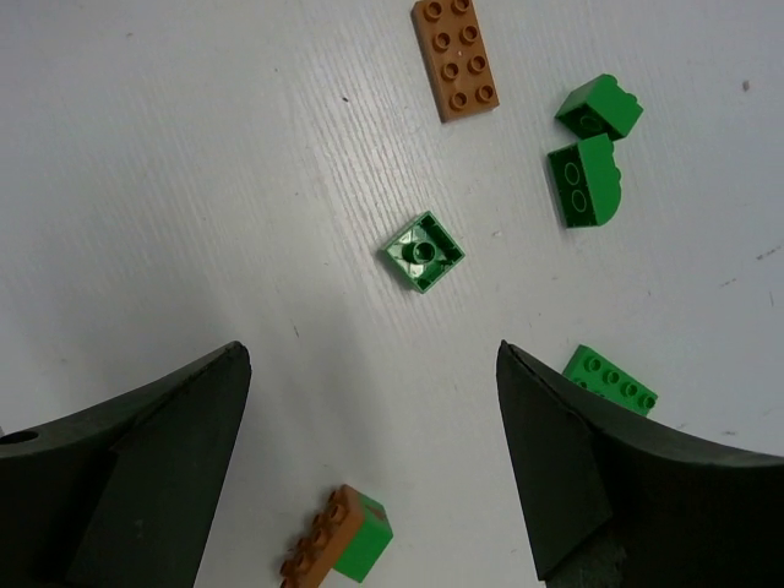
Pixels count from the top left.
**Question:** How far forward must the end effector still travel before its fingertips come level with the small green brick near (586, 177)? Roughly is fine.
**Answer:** Around 13 centimeters forward.

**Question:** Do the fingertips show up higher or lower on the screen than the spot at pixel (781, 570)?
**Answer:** In the photo, the fingertips appear higher than the spot at pixel (781, 570).

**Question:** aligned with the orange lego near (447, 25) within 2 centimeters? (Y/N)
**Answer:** N

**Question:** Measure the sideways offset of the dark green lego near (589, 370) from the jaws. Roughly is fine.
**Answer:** That's 13 centimeters to the right.

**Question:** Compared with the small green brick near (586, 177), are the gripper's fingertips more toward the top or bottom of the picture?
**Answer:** The gripper's fingertips are nearer the bottom of the picture than the small green brick near (586, 177).

